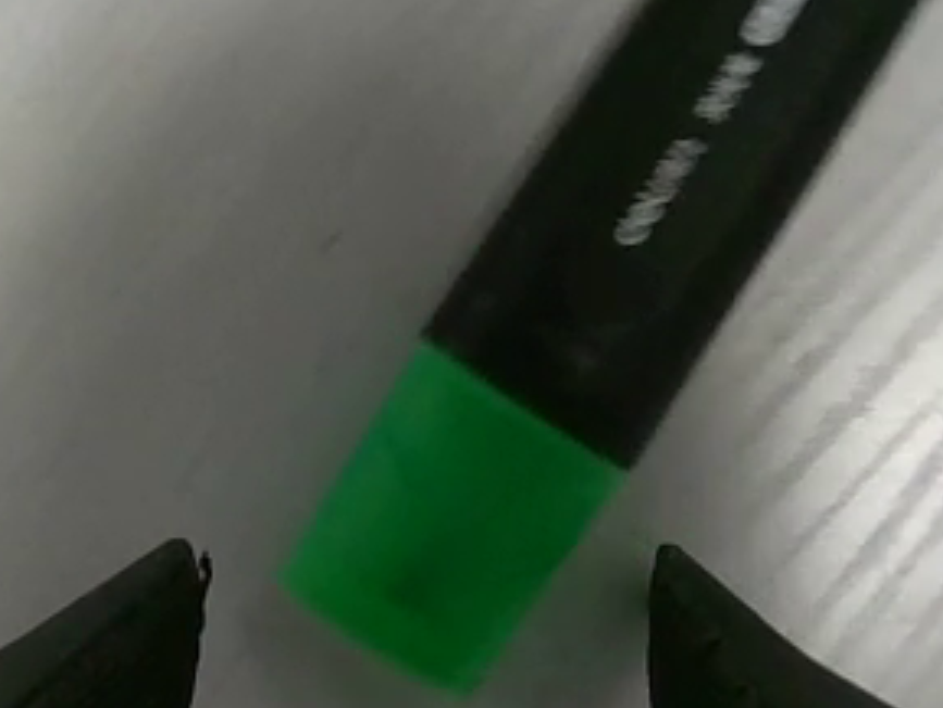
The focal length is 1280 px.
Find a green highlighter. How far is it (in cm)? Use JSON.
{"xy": [543, 380], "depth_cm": 13.4}
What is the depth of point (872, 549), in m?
0.147
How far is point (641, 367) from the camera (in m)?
0.134
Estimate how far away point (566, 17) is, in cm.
14.5
